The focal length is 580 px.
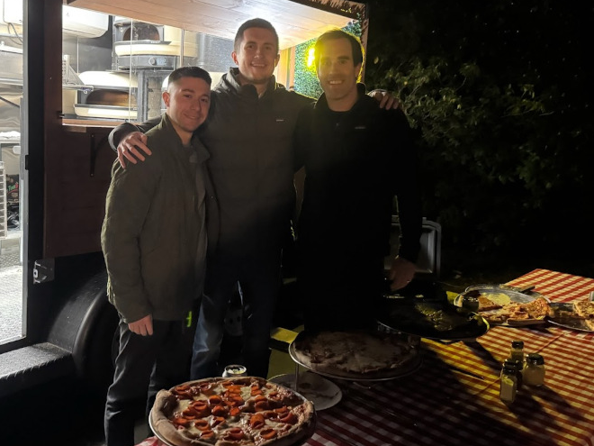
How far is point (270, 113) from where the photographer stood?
3.11 meters

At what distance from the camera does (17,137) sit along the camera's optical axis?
586cm

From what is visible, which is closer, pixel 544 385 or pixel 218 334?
pixel 544 385

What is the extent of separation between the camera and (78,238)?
392 cm

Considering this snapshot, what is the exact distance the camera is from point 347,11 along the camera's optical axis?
15.9 feet

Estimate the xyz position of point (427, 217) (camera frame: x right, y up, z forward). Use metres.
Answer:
(2.46, 0.12, 11.18)

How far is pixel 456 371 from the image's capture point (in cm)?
246

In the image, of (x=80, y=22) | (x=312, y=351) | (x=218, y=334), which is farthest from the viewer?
(x=80, y=22)

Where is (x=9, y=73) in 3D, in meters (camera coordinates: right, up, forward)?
(-2.89, 1.50, 5.51)

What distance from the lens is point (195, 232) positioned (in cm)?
297

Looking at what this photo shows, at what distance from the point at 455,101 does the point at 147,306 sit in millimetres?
7304

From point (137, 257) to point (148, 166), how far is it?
45cm

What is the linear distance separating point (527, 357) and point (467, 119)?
300 inches

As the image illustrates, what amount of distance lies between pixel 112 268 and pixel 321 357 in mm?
1203

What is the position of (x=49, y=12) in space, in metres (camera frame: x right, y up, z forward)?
(-1.58, 1.35, 3.50)

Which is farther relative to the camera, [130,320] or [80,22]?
[80,22]

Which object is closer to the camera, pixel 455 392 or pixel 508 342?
pixel 455 392

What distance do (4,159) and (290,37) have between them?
3246 mm

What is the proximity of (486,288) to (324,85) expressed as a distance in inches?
66.3

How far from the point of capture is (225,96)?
10.1 feet

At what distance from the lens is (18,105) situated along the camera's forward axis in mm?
5930

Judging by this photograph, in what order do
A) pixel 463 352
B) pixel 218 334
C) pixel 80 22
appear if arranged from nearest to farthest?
pixel 463 352
pixel 218 334
pixel 80 22

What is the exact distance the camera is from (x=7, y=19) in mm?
5251
